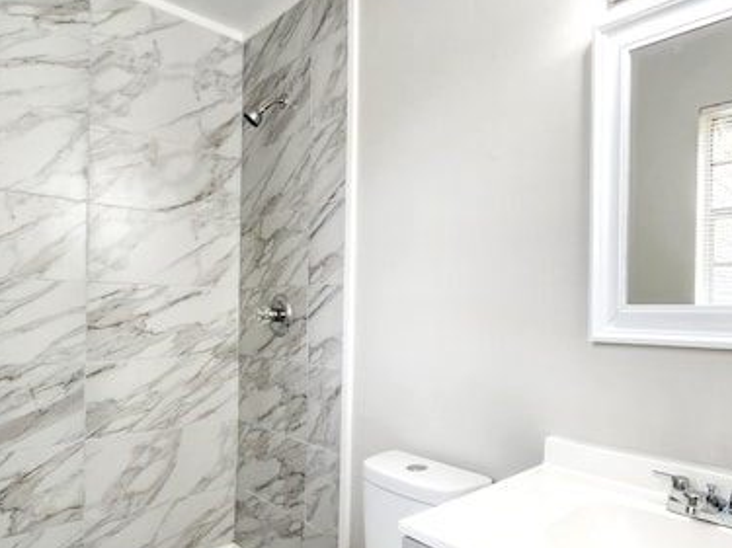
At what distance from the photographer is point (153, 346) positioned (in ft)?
7.44

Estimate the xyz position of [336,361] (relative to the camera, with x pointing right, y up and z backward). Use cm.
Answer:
(-9, -31, -183)

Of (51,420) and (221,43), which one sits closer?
(51,420)

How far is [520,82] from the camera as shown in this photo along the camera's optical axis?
4.24ft

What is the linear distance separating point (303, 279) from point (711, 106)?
146cm

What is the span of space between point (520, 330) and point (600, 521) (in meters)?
0.48

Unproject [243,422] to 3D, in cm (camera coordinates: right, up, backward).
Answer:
(-52, -67, -239)

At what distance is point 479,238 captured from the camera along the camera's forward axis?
1361mm

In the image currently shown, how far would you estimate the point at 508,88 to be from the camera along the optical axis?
4.34 ft

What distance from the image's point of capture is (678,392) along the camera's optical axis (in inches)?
36.5

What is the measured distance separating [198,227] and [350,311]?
94 centimetres

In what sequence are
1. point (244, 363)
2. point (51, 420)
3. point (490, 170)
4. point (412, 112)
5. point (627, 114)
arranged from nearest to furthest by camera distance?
point (627, 114) → point (490, 170) → point (412, 112) → point (51, 420) → point (244, 363)

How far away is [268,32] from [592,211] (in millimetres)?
1791

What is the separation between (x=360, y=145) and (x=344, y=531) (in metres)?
1.32

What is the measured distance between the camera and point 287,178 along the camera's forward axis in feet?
7.11

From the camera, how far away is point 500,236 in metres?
1.31

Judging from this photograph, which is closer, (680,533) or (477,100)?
(680,533)

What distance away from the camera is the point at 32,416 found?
79.2 inches

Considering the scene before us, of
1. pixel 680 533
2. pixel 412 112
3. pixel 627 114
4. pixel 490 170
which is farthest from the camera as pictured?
pixel 412 112

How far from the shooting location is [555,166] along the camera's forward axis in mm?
1193

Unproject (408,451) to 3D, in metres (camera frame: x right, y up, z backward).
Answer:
(0.14, -0.54, -1.51)

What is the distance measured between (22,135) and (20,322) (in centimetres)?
64

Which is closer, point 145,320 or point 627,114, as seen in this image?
point 627,114
